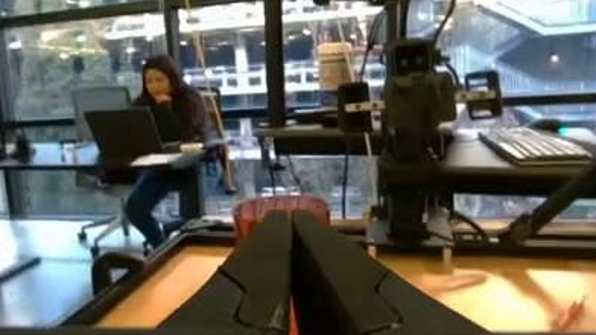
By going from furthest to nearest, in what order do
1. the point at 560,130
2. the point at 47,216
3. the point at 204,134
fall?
the point at 47,216, the point at 204,134, the point at 560,130

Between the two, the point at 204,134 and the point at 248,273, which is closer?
the point at 248,273

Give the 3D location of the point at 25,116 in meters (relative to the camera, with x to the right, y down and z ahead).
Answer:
(-2.076, -0.385, 3.519)

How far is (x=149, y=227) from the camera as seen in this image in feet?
8.208

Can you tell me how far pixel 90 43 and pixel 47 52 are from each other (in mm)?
353

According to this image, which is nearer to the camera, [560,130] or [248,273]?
[248,273]

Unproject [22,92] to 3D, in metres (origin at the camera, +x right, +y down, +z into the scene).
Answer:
(-2.095, -0.569, 3.502)

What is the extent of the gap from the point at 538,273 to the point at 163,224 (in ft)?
7.167

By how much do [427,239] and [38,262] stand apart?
283.5 cm

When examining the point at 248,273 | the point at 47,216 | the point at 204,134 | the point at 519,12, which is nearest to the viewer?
the point at 248,273

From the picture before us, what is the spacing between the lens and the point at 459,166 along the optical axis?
3.320ft

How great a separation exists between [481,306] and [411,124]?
22.3cm

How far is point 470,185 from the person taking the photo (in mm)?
1006

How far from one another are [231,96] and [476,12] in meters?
1.632

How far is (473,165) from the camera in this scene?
102.0 centimetres

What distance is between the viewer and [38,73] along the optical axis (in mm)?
3477

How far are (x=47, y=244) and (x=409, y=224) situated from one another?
3.052 meters

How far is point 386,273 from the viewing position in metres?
0.075

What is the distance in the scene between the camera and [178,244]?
77.2cm

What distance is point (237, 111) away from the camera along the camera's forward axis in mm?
3386

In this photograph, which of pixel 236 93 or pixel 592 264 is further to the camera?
pixel 236 93

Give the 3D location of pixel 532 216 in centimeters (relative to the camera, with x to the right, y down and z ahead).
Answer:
(32.3, 6.8, 72.2)

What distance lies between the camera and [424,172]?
733mm
